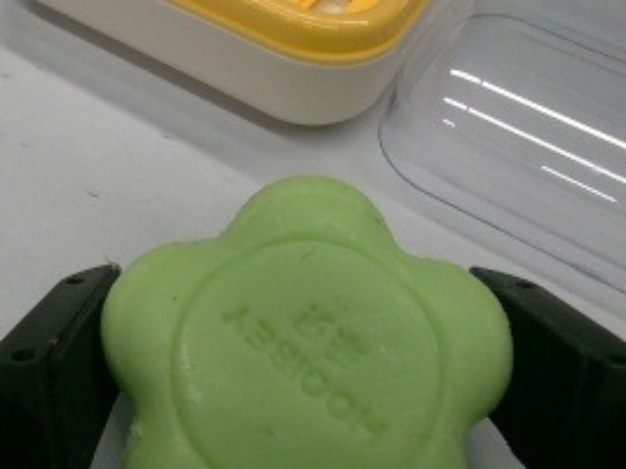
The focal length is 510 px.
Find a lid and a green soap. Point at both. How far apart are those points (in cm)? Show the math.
Lid: at (563, 125), depth ≈ 15.4 cm
Green soap: at (308, 345), depth ≈ 6.6 cm
Gap across the image ≈ 10.5 cm
Depth gap = 15.4 − 6.6 = 8.8 cm
Distance = √(gap across the image² + depth gap²) = √(10.5² + 8.8²) = 13.7 cm
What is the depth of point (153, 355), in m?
0.068
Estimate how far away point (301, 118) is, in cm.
13.6
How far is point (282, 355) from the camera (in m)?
0.066
